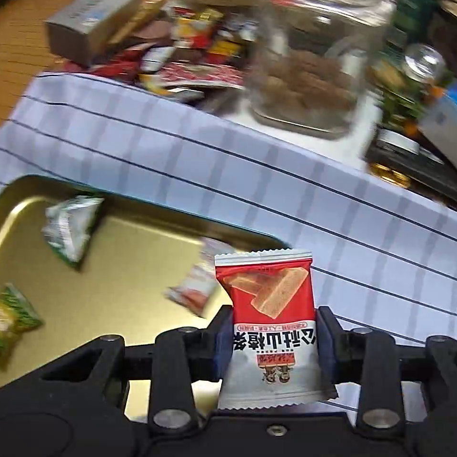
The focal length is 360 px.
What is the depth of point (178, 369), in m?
0.078
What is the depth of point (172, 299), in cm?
27.1
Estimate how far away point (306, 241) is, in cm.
30.8
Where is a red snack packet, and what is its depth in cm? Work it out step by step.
Position in the image: (267, 321)
Endpoints: (263, 250), (276, 406)
Size in pixels = √((276 - 263)² + (406 - 250)²) = 157 px
Real size ≈ 6.5 cm
Distance = focal length · real size / size in pixels = 360 · 6.5 / 157 = 14.9 cm
